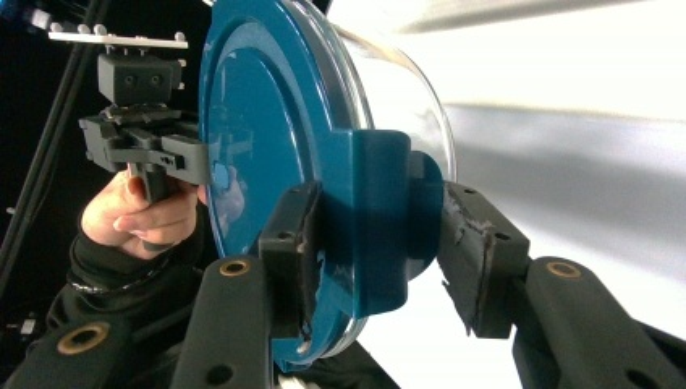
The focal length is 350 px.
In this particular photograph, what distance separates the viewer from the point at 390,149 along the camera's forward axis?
0.262ft

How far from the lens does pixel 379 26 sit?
1.608ft

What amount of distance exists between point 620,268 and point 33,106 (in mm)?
1244

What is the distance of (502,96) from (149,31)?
109.2cm

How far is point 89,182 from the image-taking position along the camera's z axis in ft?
3.365

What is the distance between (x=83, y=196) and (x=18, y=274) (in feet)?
0.857

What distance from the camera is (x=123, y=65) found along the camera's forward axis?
0.798 feet

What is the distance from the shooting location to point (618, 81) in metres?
0.227

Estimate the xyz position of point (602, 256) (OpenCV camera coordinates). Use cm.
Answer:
(16.2, 3.9, 21.8)

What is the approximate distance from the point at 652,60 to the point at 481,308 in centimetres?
24.3

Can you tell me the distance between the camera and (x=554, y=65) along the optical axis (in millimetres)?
265

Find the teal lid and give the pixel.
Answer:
(261, 122)

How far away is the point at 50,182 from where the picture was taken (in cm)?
96.3

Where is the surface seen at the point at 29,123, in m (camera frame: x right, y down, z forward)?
(-0.827, -0.185, 0.924)

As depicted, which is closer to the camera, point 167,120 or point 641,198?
point 641,198

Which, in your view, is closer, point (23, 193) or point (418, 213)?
point (418, 213)

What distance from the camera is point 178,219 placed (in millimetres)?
289

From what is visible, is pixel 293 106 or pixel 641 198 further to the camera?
pixel 641 198
